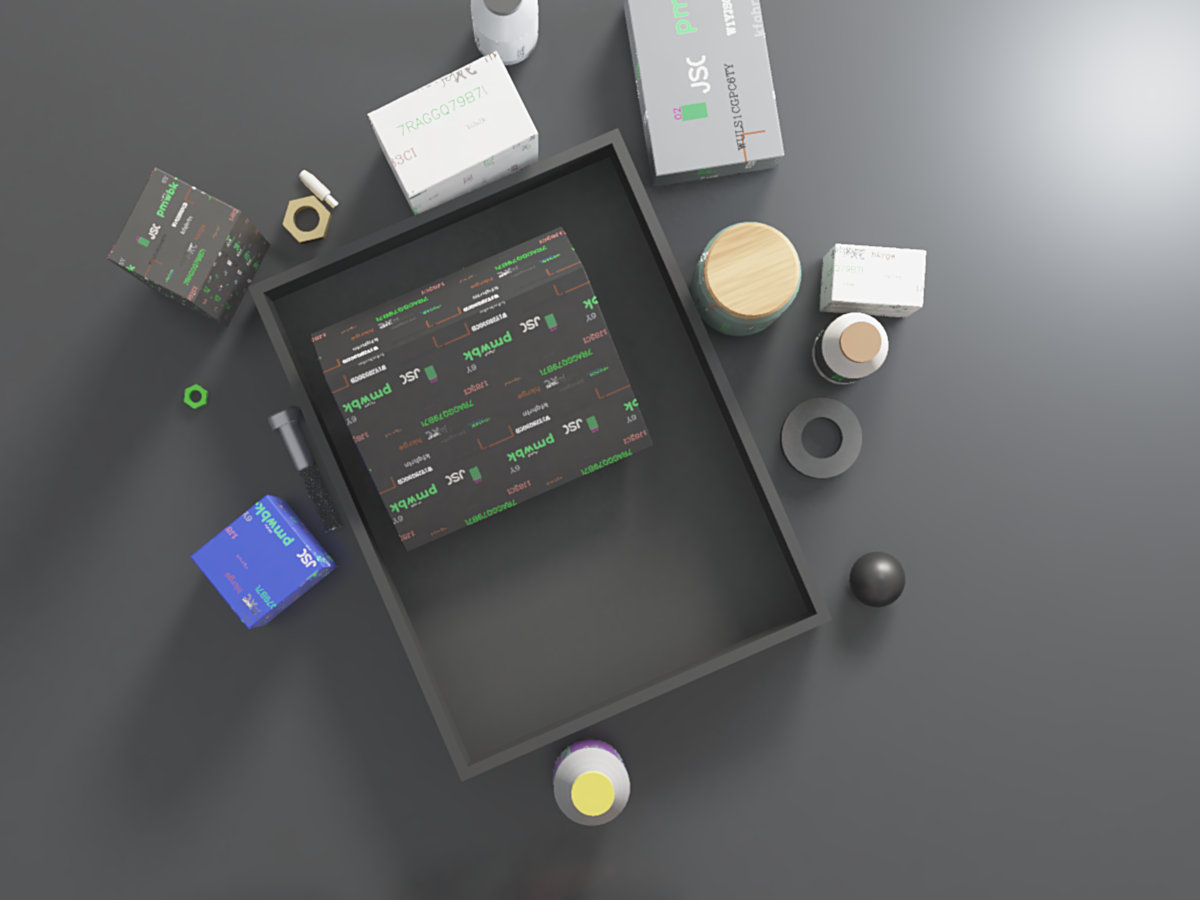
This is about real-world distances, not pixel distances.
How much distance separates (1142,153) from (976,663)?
0.417 m

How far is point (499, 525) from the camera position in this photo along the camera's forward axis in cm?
209.8

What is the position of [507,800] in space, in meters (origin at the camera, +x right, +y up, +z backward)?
(-0.071, -0.269, -2.093)

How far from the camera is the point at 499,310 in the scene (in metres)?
1.957

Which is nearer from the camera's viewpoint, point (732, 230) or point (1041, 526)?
point (732, 230)

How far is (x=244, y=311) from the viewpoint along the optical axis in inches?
82.79

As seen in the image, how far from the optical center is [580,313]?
6.478 feet

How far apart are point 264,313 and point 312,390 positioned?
9.4 centimetres

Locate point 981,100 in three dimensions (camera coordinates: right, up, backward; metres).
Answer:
(0.297, 0.272, -2.121)

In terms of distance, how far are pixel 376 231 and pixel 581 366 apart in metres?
0.222

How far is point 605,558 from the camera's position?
2098 mm

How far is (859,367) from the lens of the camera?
2011 millimetres

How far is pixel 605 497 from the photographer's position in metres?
2.100

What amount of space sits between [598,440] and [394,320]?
0.587 ft

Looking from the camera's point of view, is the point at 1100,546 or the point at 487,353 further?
the point at 1100,546

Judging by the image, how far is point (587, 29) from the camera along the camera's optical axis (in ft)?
6.944
